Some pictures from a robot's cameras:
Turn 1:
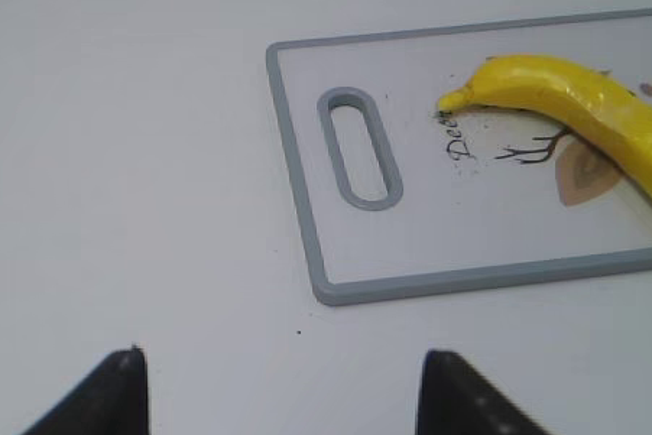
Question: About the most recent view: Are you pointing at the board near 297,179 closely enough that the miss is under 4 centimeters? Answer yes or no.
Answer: no

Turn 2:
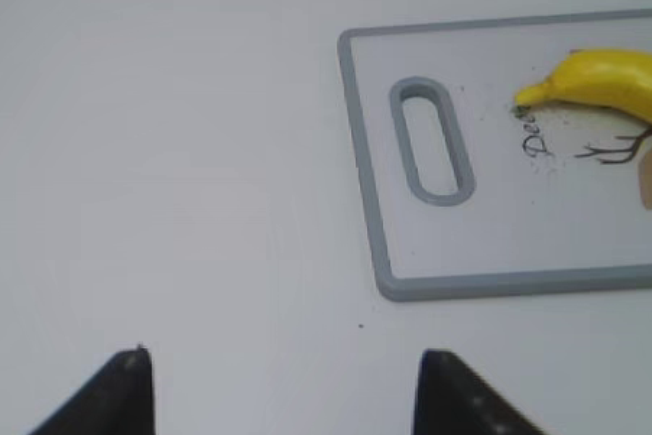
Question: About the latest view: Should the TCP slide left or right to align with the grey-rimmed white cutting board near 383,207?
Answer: right

